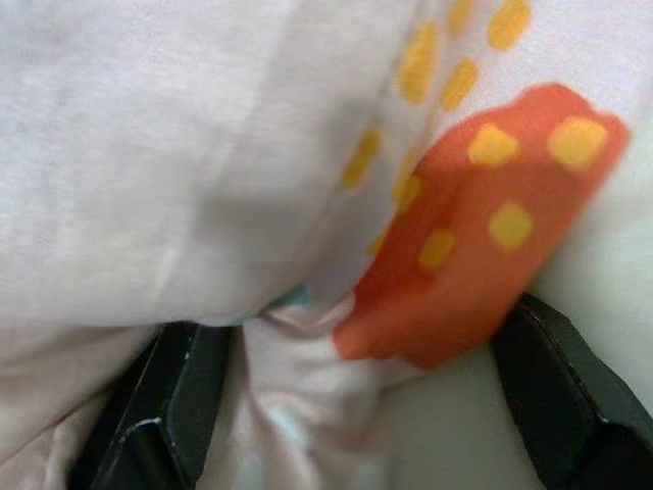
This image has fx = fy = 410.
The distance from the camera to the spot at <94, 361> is 0.069 metres.
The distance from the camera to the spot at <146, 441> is 0.062 metres.
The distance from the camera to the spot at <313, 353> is 0.078 metres.
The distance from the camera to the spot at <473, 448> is 0.087 metres.
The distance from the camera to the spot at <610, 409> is 0.064 metres.
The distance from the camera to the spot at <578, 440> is 0.066 metres.
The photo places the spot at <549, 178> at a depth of 0.073 metres.
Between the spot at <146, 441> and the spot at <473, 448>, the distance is 0.065 metres.
